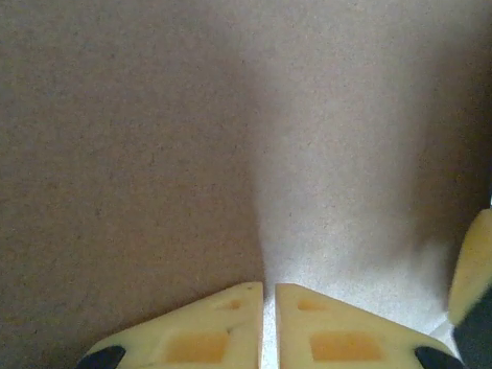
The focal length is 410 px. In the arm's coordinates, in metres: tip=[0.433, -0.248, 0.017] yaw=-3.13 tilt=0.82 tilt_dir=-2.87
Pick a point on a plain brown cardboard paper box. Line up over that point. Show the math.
Plain brown cardboard paper box: at (195, 97)
Going straight down, the gripper lands at: (257, 296)
Offset right in the image ≈ -0.014 m
Offset up in the image ≈ 0.047 m
Image right, in the arm's axes = (cos(yaw), sin(yaw)) = (cos(-3.13), sin(-3.13)) = (-1.000, -0.012)
Image up, in the arm's axes = (-sin(yaw), cos(yaw)) = (0.012, -1.000)
Move = offset right × image right + offset up × image up = -0.014 × (-1.000, -0.012) + 0.047 × (0.012, -1.000) = (0.015, -0.047) m
New position = tip + move = (0.433, -0.248) + (0.015, -0.047) = (0.448, -0.295) m
Length of the move = √(0.015² + (-0.047)²) = 0.049 m
Already lined up (within 0.02 m)? 0.049 ≥ 0.02, so no
